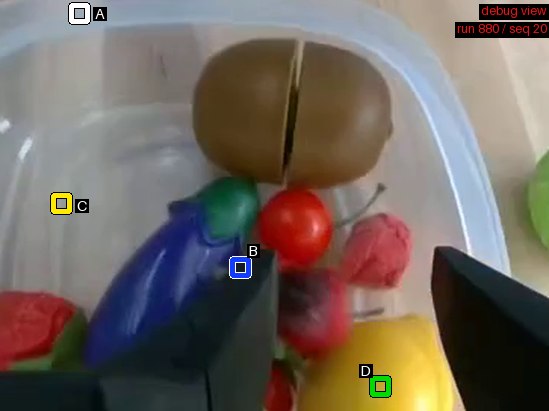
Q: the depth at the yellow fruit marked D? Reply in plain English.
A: The yellow fruit marked D appears at a camera distance of 128mm.
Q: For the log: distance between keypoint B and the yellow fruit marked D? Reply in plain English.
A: distance from keypoint B to the yellow fruit marked D is roughly 59mm
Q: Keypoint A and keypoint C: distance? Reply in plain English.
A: Between keypoint A and keypoint C, the distance is 67mm.
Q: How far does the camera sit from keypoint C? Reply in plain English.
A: The depth of keypoint C is 179mm.
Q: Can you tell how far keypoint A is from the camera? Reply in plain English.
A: From the lens, keypoint A is about 146mm away.
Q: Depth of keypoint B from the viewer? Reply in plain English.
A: Relative to the camera, keypoint B sits at a depth of 96mm.
